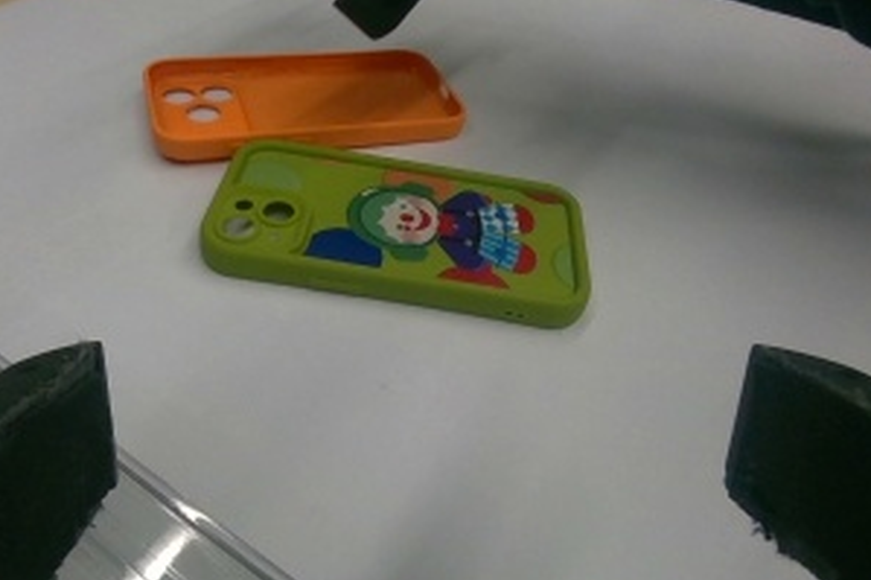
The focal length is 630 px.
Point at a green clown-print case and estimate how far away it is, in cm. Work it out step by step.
Pixel: (348, 222)
Edge pixels: (215, 201), (586, 262)
Size in the image = √((586 - 215)² + (262 - 201)²) = 376 px
Actual size ≈ 14.9 cm
Distance = focal length × actual size / size in the image = 630 × 14.9 / 376 = 25.0 cm
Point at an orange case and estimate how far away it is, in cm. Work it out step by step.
Pixel: (353, 97)
Edge pixels: (153, 111), (453, 96)
Size in the image = √((453 - 153)² + (111 - 96)²) = 300 px
Actual size ≈ 15.3 cm
Distance = focal length × actual size / size in the image = 630 × 15.3 / 300 = 32.1 cm
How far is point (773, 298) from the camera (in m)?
0.264
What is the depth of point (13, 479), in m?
0.065
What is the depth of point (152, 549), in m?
0.173
